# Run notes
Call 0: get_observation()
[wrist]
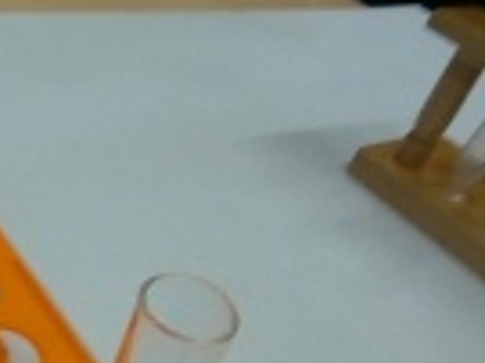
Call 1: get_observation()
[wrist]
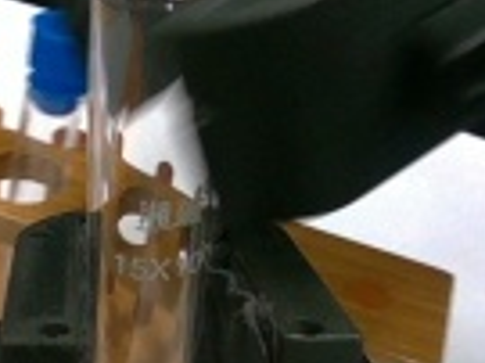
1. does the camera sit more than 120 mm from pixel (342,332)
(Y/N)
N.
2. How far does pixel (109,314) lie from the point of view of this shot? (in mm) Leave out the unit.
85
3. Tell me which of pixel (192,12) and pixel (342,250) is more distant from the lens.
pixel (342,250)
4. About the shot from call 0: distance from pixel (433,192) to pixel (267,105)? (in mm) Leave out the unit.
101
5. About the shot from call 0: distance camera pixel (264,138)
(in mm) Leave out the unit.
404
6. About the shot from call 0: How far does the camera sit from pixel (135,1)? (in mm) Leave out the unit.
557
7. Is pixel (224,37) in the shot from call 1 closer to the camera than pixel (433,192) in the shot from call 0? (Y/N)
Y.
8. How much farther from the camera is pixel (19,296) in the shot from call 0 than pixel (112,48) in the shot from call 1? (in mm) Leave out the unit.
109
